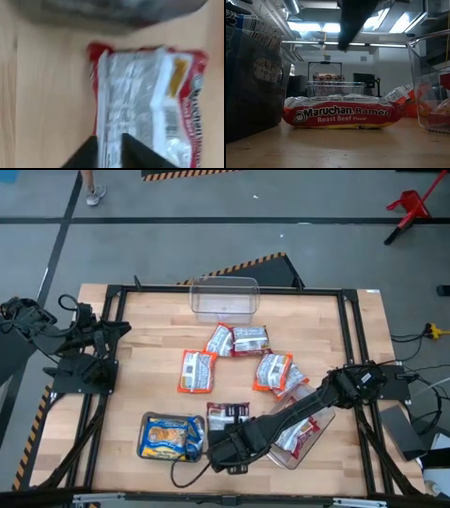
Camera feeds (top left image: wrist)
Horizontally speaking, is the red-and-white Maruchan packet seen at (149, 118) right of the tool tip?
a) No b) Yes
b)
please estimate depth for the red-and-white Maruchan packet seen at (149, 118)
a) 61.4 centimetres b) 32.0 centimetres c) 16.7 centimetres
c)
